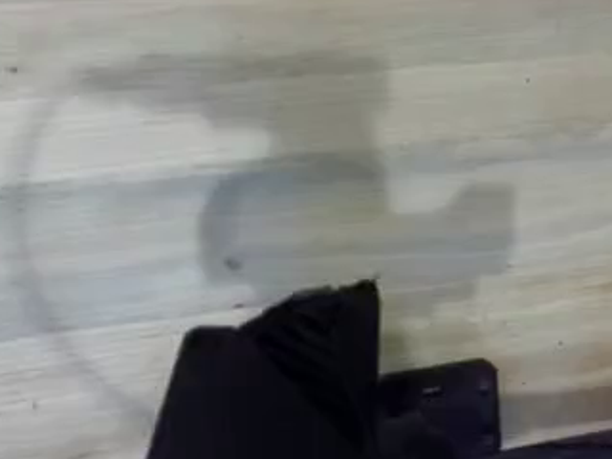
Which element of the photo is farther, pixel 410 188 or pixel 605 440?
pixel 605 440

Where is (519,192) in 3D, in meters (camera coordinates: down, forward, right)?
(-0.025, 0.448, 0.141)

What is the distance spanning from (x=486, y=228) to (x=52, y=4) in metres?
0.289

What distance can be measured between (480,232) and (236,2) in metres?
0.207

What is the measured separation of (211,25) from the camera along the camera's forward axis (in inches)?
16.29

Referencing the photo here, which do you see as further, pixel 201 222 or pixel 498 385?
pixel 498 385

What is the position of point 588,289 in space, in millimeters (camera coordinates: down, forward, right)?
(42, 464, 196)

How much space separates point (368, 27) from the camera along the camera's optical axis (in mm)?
422

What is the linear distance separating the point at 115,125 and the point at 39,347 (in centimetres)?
14.0

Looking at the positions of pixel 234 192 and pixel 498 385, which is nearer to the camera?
pixel 234 192

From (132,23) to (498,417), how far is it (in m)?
0.341

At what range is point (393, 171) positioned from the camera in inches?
17.24

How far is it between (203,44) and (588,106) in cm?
24.6

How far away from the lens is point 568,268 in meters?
0.461

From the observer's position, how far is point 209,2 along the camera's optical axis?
1.351 feet

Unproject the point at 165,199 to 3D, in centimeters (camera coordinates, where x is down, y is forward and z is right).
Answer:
(-1.7, 42.7, -8.3)

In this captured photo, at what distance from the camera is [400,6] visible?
1.384ft

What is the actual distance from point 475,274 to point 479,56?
0.141 m

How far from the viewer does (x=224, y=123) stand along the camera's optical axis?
42.3 cm

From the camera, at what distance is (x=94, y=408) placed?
443mm

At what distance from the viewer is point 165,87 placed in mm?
417
